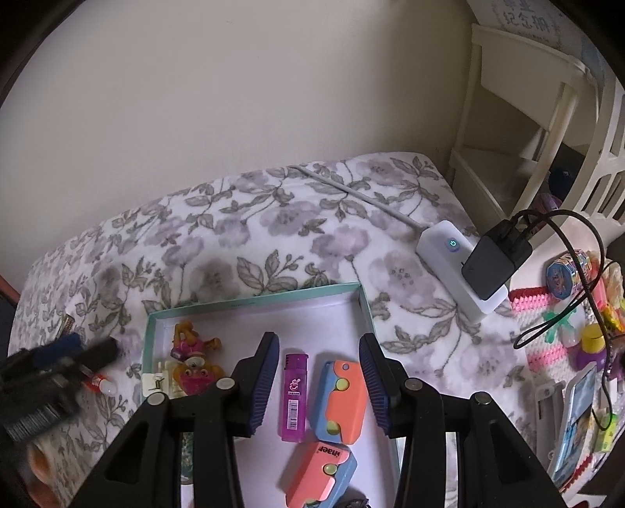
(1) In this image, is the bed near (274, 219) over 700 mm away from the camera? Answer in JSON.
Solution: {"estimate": false}
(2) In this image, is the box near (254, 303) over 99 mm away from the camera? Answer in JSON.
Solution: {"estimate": true}
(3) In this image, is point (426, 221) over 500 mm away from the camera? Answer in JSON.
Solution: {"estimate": false}
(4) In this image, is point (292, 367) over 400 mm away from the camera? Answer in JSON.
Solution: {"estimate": false}
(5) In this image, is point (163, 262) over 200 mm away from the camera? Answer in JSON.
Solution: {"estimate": true}
